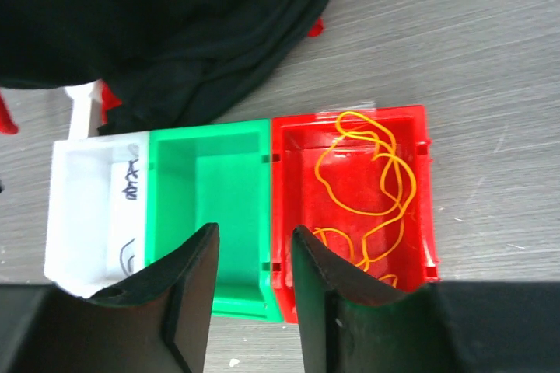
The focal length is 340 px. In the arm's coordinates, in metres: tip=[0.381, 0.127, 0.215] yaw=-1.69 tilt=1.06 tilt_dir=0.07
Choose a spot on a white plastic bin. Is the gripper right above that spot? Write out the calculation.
White plastic bin: pixel (99, 169)
Spot straight below the gripper: (318, 238)
Gap right in the image ≈ -0.262 m
Gap up in the image ≈ 0.085 m
Image right, in the arm's axes = (cos(yaw), sin(yaw)) = (cos(-1.69), sin(-1.69)) = (-0.119, -0.993)
Image up, in the arm's axes = (-sin(yaw), cos(yaw)) = (0.993, -0.119)
Move = gap right × image right + gap up × image up = -0.262 × (-0.119, -0.993) + 0.085 × (0.993, -0.119) = (0.116, 0.250) m
Goal = tip + move = (0.381, 0.127) + (0.116, 0.250) = (0.497, 0.377) m
Length of the move = √(0.116² + 0.250²) = 0.276 m
Lined up (within 0.02 m)? 0.276 ≥ 0.02, so no
